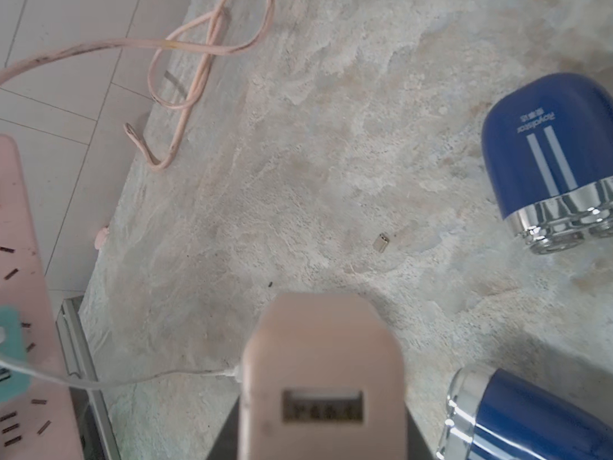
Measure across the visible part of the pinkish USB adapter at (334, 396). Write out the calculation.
Physical size ≈ 2.9 cm
Opposite edges: (240, 396), (404, 396)
Size in the image = 404 − 240 = 164 px
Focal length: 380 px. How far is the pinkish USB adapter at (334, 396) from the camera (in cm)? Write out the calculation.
Distance = focal length × physical size ÷ size in the image = 380 × 2.9 ÷ 164 = 6.7 cm
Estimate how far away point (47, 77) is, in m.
0.54
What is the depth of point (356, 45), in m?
0.30
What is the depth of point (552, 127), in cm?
16.1
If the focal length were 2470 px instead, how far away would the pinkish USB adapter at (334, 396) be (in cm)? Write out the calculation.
Distance = focal length × physical size ÷ size in the image = 2470 × 2.9 ÷ 164 = 43.7 cm
